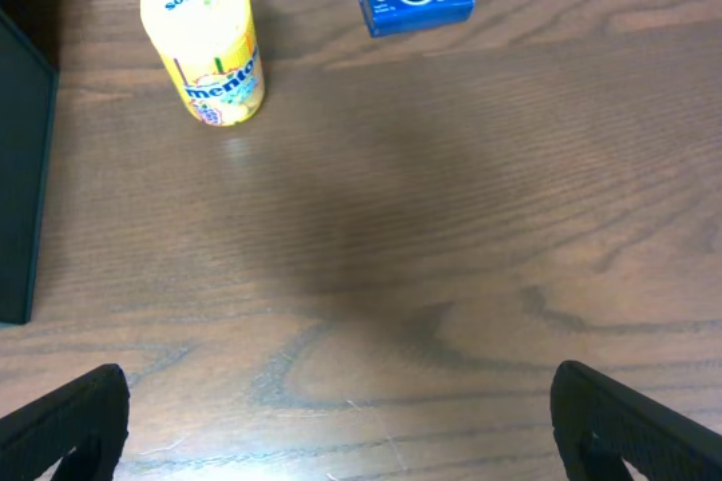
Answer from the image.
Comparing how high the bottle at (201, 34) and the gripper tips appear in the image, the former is higher.
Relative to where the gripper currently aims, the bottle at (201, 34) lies 6.8 cm to the left and 7.5 cm up.
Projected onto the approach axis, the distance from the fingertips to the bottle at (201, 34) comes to 16.9 cm.
